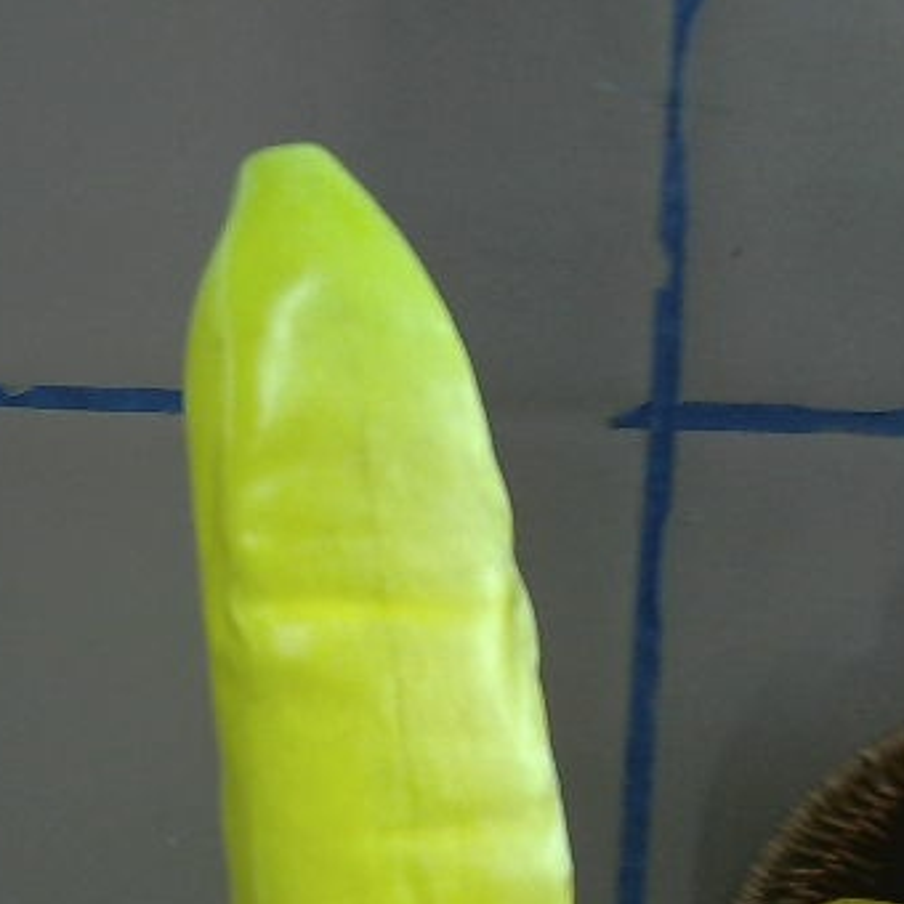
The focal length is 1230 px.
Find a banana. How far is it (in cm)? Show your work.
Position in the image: (392, 798)
Opposite edges: (214, 699), (534, 668)
Span in the image = sqrt((534 - 214)**2 + (699 - 668)**2) = 321 px
Physical span ~ 3.3 cm
Depth = focal length * physical span / span in the image = 1230 * 3.3 / 321 = 12.6 cm
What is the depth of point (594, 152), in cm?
44.5
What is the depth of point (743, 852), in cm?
43.3
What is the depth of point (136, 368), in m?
0.51
